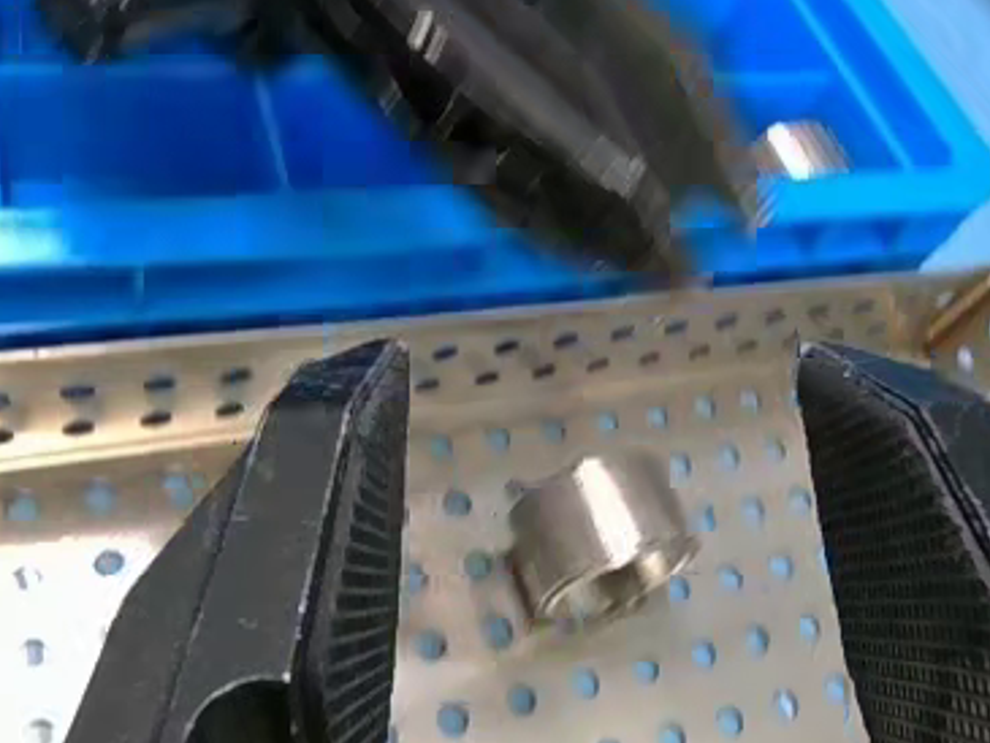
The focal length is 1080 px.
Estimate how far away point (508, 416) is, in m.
0.242
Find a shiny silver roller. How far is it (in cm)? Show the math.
Pixel: (600, 530)
Opposite edges: (512, 572), (678, 505)
Size in pixels = sqrt((678 - 512)^2 + (572 - 505)^2) = 179 px
True size ≈ 3.7 cm
Depth = focal length * true size / size in pixels = 1080 * 3.7 / 179 = 22.3 cm
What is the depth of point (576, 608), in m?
0.220
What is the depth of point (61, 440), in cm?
20.8
